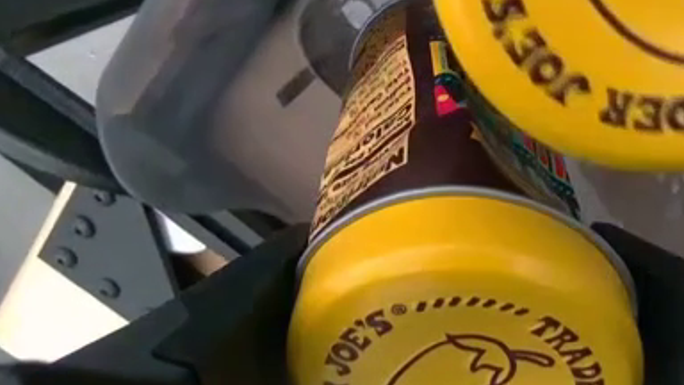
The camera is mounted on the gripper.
What is the depth value of point x=335, y=234 (centimetres)? A rough figure will do.
~7cm

From where this photo was taken, how far away is the yellow lid at x=465, y=348 (centimetres)? A rough figure will do.
~7cm

Estimate the distance between the camera and point x=301, y=362. I need it in centimetres. A rough figure will do.
~8cm

Can you tell me whether point x=195, y=323 or point x=219, y=246 is closer to the camera?
Point x=195, y=323

